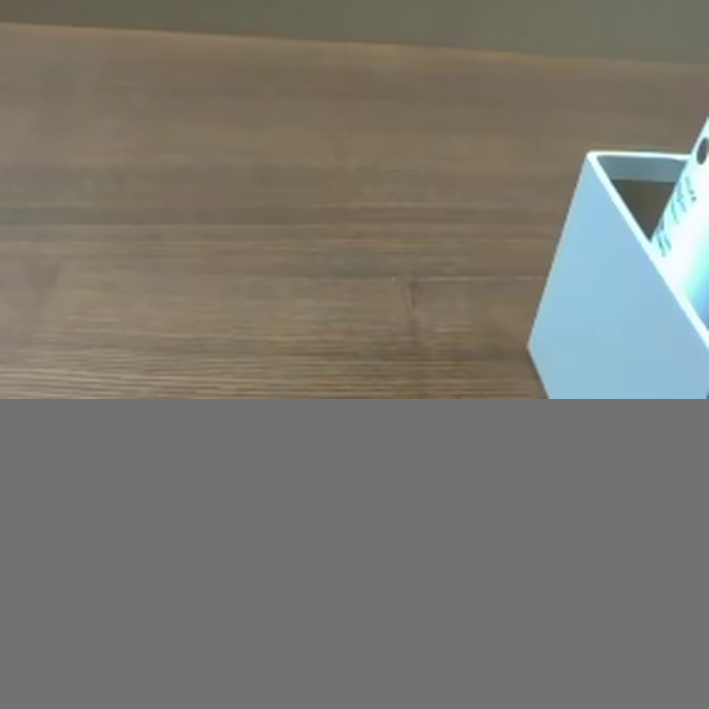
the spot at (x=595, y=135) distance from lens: 536 millimeters
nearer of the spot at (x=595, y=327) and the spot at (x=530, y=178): the spot at (x=595, y=327)
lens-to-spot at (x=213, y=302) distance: 364 millimeters
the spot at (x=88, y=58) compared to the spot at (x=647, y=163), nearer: the spot at (x=647, y=163)
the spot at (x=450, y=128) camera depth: 523 millimeters
